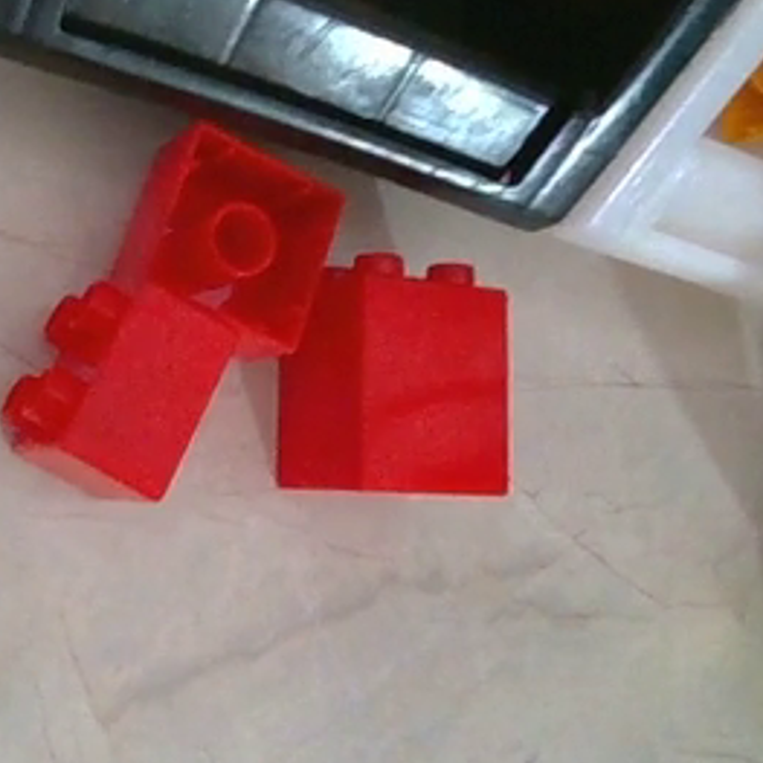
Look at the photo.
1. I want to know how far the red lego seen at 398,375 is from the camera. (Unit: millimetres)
199
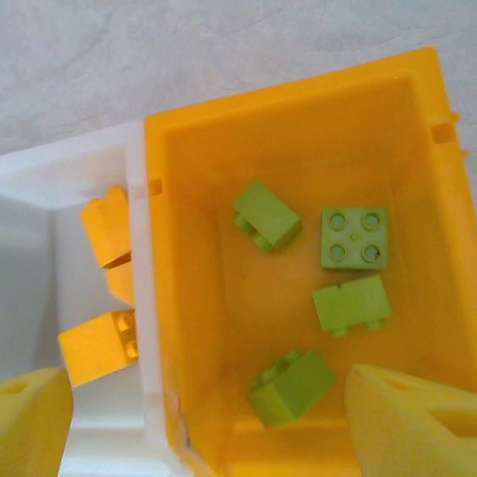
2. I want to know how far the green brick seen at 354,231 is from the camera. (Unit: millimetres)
195
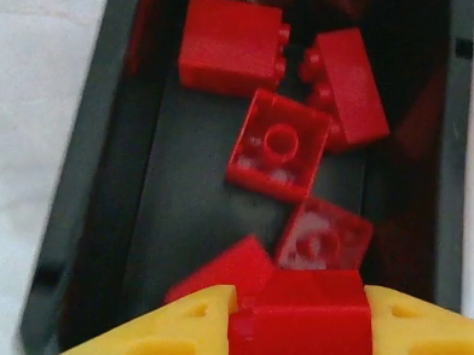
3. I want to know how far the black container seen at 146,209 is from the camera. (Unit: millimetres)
203
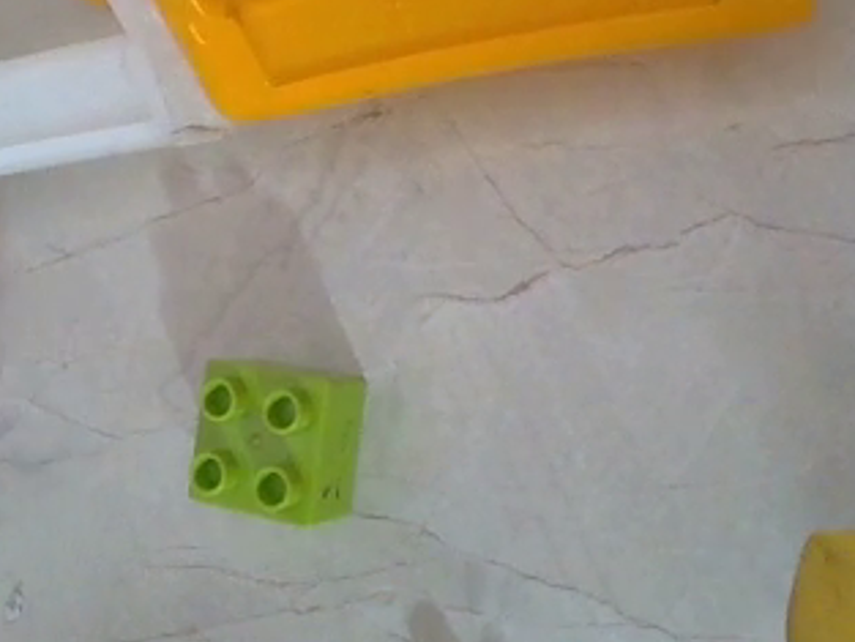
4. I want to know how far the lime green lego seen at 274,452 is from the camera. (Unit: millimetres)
229
